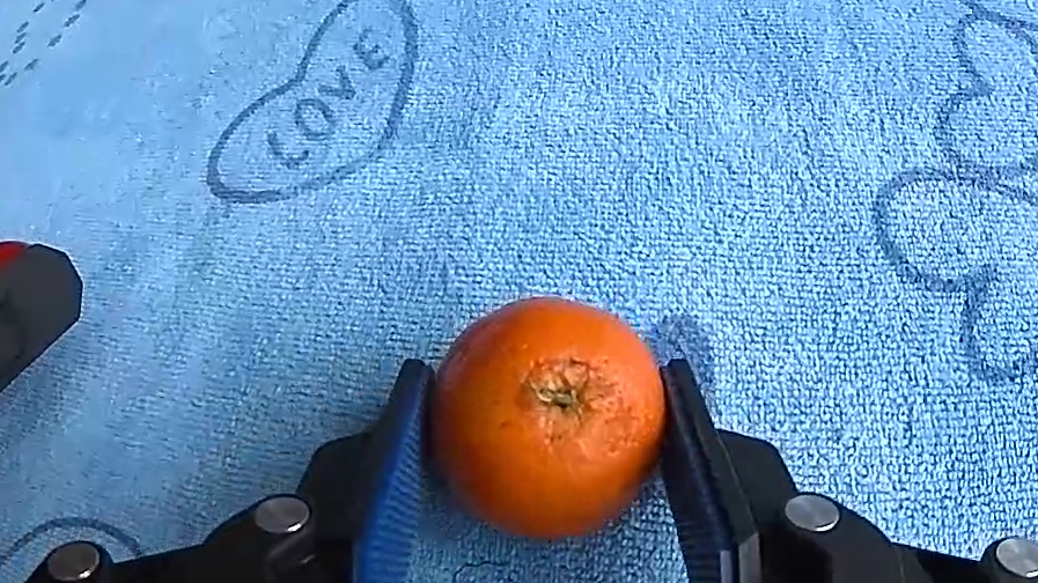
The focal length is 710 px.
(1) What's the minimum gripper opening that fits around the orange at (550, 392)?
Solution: about 3.5 cm
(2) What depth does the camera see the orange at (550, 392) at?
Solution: about 9.9 cm
